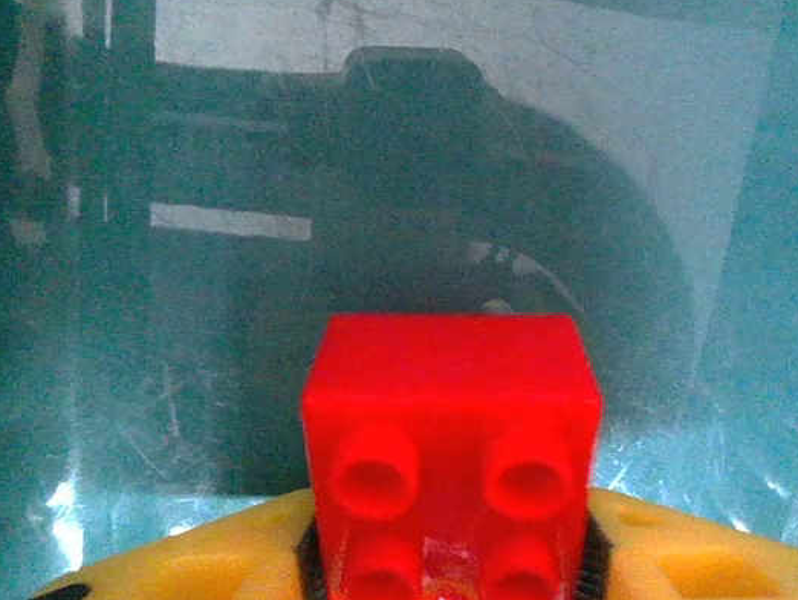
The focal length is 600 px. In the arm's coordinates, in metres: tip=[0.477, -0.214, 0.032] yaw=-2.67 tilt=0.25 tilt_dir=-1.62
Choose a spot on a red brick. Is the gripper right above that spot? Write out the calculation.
Red brick: pixel (453, 452)
Where the gripper would land: (453, 516)
Gap right in the picture: about -0.004 m
Gap up in the picture: about 0.023 m
Picture right, in the arm's axes = (cos(yaw), sin(yaw)) = (cos(-2.67), sin(-2.67)) = (-0.891, -0.454)
Picture up, in the arm's axes = (-sin(yaw), cos(yaw)) = (0.454, -0.891)
Move = gap right * picture right + gap up * picture up = -0.004 * (-0.891, -0.454) + 0.023 * (0.454, -0.891) = (0.014, -0.019) m
Target = tip + move = (0.477, -0.214) + (0.014, -0.019) = (0.491, -0.233) m
Distance to move = sqrt(0.014^2 + (-0.019)^2) = 0.024 m
Lined up (within 0.02 m)? 0.024 >= 0.02, so no
